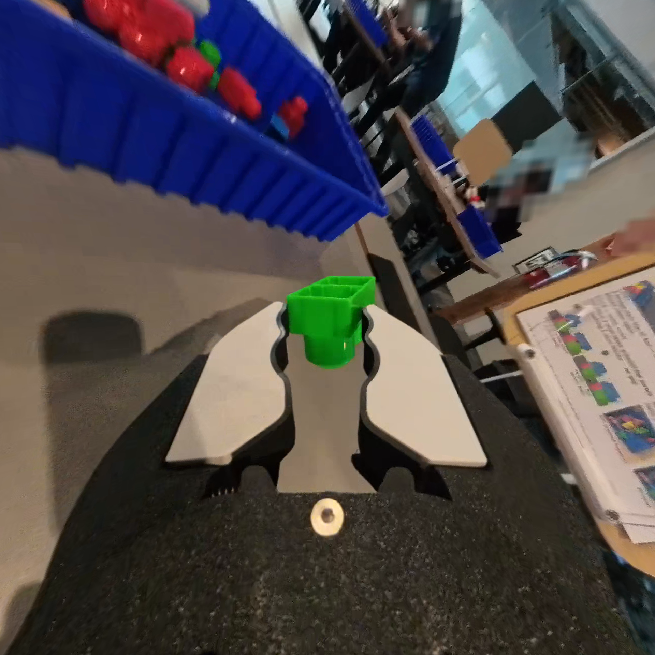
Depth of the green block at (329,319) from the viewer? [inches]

approximately 4.9 in

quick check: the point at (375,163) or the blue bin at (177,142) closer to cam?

the blue bin at (177,142)

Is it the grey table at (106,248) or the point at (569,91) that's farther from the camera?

the point at (569,91)

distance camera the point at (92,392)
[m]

approximately 0.168 m

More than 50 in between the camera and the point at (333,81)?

yes

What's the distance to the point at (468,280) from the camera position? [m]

approximately 3.644 m

